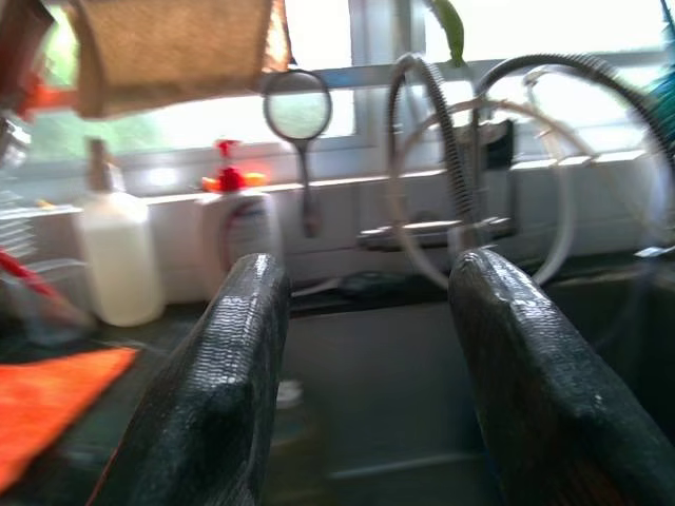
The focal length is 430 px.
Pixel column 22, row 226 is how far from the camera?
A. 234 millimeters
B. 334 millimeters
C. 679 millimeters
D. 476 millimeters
D
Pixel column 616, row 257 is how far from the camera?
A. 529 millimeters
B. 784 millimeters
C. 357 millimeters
A
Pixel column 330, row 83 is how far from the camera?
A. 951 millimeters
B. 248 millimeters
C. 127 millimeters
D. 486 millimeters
D
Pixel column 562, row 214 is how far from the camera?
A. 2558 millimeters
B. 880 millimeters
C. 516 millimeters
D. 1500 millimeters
C
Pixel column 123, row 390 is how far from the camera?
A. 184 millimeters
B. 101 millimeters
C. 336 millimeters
C
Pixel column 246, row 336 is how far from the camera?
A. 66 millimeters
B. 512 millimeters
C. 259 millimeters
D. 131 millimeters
A
